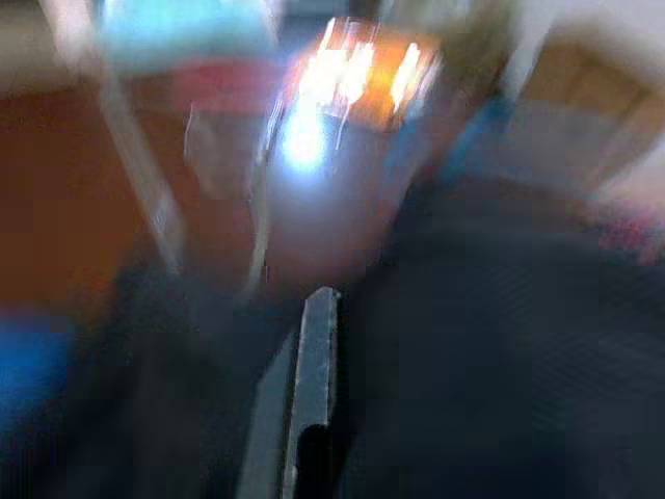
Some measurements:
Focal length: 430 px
the spot at pixel [295, 448] depth value: 6.2 cm.
the spot at pixel [294, 352] depth value: 7.7 cm.
the spot at pixel [349, 405] depth value: 7.0 cm.
the spot at pixel [401, 217] depth value: 14.6 cm.
the spot at pixel [304, 425] depth value: 6.5 cm.
the spot at pixel [347, 202] depth value: 36.9 cm.
depth at the spot at pixel [342, 200]: 37.0 cm.
